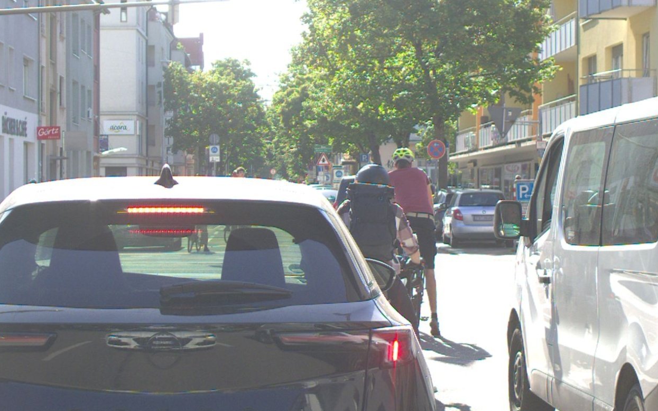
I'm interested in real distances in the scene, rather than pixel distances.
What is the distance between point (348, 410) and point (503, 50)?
49420 mm

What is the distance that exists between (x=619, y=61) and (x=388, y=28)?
719 centimetres

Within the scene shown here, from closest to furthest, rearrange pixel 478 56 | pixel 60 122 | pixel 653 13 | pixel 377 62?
pixel 653 13, pixel 478 56, pixel 377 62, pixel 60 122

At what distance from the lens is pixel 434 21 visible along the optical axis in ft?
177

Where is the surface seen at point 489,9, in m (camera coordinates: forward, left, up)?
(53.80, -4.74, 5.75)

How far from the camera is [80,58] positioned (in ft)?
239

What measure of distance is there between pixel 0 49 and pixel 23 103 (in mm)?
4995

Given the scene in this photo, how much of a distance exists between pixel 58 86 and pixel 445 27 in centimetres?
1870

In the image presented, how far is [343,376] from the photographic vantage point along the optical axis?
5.56 m

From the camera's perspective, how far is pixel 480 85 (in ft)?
193

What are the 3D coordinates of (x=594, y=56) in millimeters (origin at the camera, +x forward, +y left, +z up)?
(60538, -8832, 4927)

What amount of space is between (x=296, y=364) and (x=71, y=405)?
0.69m

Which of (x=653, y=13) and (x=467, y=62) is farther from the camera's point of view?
(x=467, y=62)

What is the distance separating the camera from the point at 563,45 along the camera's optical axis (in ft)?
220

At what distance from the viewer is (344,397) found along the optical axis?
5638 mm

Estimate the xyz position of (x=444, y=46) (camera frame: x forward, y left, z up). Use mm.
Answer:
(58635, -3735, 5110)

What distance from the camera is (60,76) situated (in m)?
67.0

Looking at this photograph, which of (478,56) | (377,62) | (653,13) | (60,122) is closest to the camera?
(653,13)

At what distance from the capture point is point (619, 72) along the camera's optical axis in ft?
185

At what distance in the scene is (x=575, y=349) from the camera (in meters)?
9.75

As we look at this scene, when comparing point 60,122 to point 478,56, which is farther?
point 60,122

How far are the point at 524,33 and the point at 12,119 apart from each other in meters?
16.2
